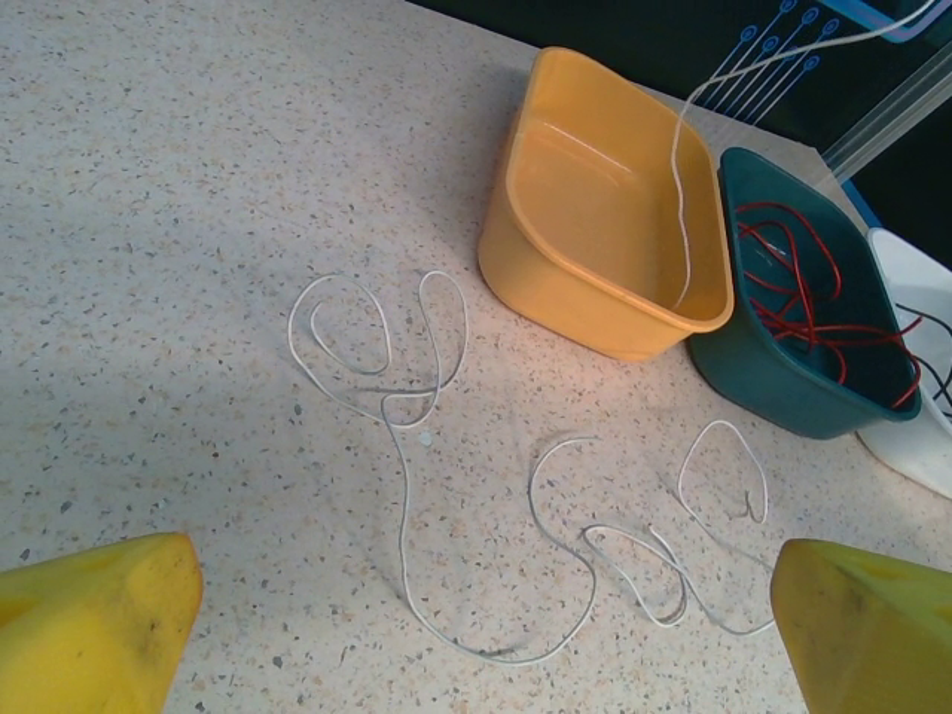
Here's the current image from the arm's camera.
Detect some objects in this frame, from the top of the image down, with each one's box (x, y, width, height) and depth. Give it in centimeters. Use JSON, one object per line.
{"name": "yellow plastic bin", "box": [479, 48, 254, 313], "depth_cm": 43.1}
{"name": "dark green plastic bin", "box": [689, 149, 232, 290], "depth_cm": 37.0}
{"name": "red cable", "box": [736, 202, 186, 207], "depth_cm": 46.2}
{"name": "white plastic bin", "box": [858, 229, 94, 269], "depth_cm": 42.3}

